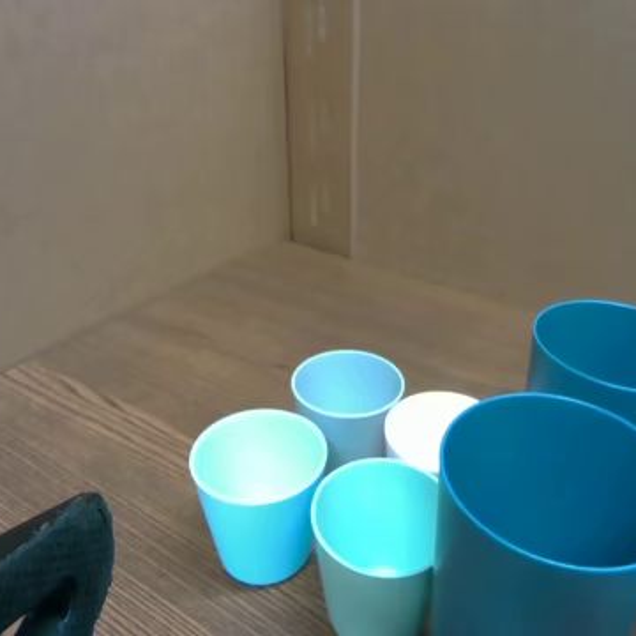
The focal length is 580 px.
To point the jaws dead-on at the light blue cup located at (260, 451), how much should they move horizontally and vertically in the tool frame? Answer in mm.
To center the light blue cup located at (260, 451) on the tool axis, the gripper moves 87 millimetres left and 162 millimetres down.
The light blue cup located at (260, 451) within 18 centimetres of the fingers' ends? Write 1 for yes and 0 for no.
0
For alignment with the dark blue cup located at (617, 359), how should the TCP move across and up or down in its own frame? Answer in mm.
To center the dark blue cup located at (617, 359) on the tool axis, the gripper moves 130 millimetres right and 99 millimetres down.
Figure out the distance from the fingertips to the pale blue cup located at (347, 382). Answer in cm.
It's 33.6 centimetres.
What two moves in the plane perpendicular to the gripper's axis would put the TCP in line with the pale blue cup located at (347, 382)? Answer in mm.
To line the gripper up with the pale blue cup located at (347, 382) in its own frame, it should move 38 millimetres left and 158 millimetres down.
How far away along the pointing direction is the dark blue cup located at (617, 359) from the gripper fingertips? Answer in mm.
The dark blue cup located at (617, 359) is 225 millimetres ahead.
